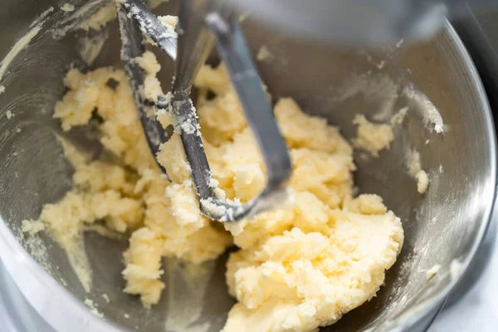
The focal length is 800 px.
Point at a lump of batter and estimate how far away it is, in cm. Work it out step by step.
Location: (270, 244)
Endpoints: (56, 117), (384, 271)
Size in the image = sqrt((384 - 56)^2 + (271 - 117)^2) = 362 px
Real size: about 15.5 cm
Distance = focal length * real size / size in the image = 800 * 15.5 / 362 = 34.3 cm
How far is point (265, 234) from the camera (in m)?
0.334
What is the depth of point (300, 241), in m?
0.325
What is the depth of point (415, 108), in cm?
33.3
